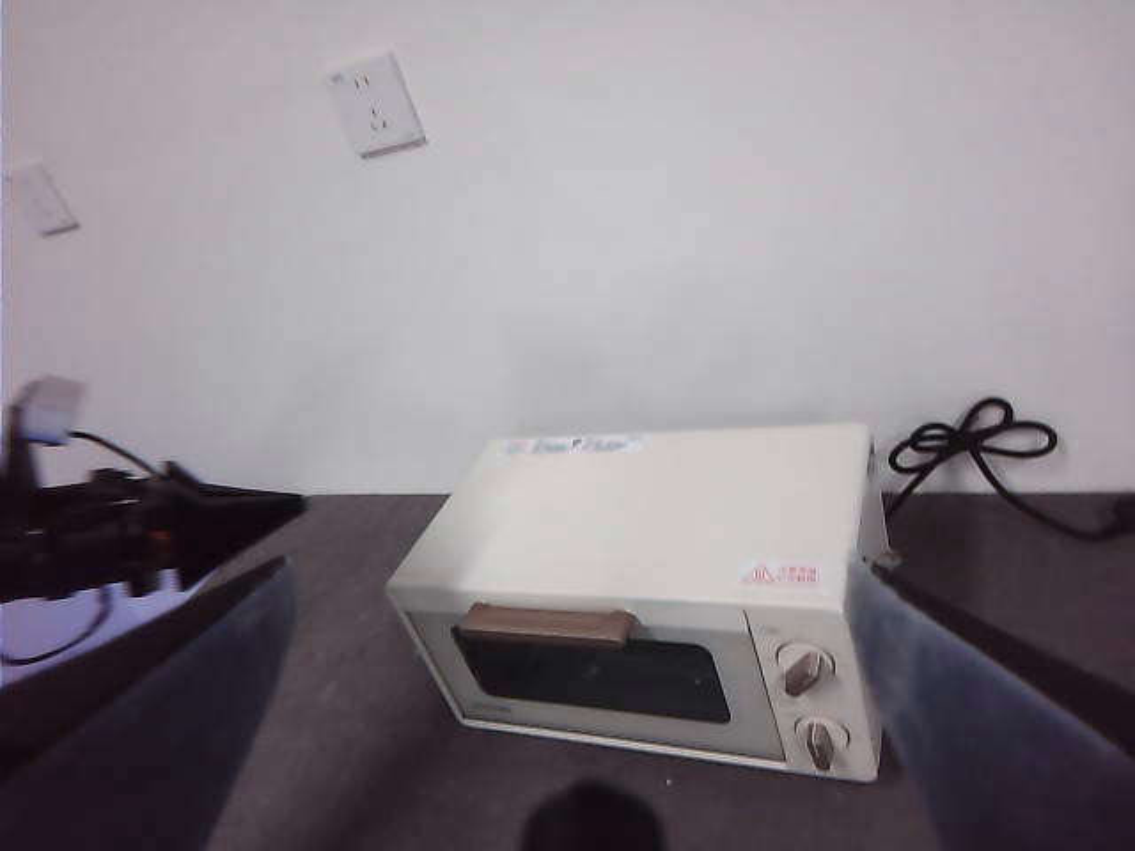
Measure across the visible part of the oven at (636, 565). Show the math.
Physical span ≈ 26.5 cm
Edge pixels: (631, 746), (640, 433)
Apparent span = √((640 − 631)² + (746 − 433)²) = 313 px
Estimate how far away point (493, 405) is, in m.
1.011
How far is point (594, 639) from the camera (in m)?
0.553
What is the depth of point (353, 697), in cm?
83.3
